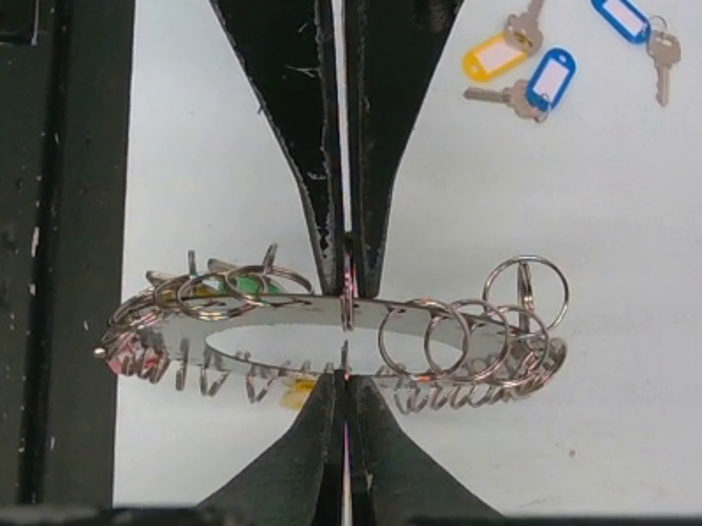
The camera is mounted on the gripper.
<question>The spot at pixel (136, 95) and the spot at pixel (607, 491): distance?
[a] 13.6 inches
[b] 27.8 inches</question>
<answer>a</answer>
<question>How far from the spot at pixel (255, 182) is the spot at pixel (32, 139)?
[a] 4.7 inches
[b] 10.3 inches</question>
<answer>a</answer>
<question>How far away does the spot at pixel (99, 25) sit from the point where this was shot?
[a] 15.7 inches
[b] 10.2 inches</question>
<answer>a</answer>
